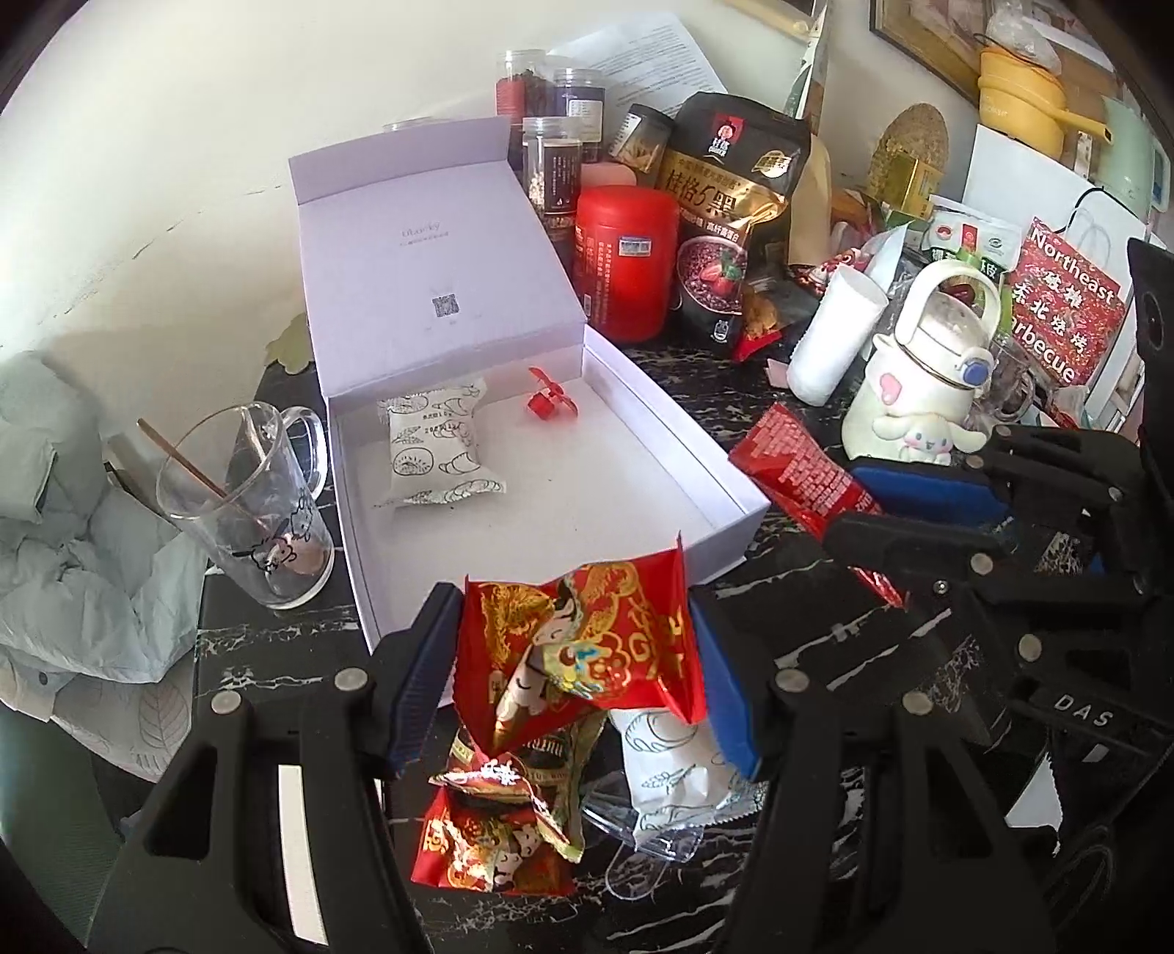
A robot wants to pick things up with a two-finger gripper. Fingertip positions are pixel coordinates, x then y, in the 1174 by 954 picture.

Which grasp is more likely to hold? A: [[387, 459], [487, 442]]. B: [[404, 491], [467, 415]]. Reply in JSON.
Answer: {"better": "A", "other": "too_narrow"}

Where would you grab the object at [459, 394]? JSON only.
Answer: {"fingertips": [[382, 465], [492, 434]]}

